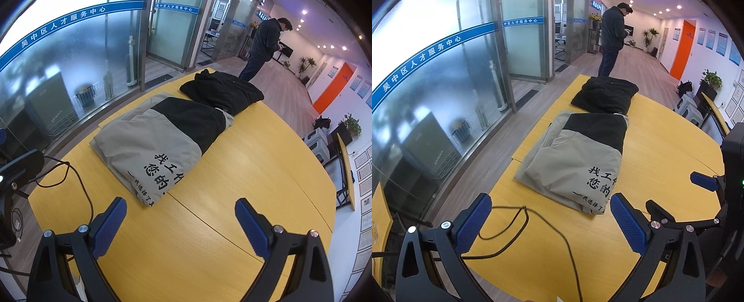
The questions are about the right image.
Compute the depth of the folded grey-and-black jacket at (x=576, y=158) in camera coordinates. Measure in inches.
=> 17.2
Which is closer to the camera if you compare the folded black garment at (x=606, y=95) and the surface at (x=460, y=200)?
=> folded black garment at (x=606, y=95)
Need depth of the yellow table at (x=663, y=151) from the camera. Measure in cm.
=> 52.8
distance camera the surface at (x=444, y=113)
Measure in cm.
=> 93.5
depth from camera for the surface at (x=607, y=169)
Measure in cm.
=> 41.1
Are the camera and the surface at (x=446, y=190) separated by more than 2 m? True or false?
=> false
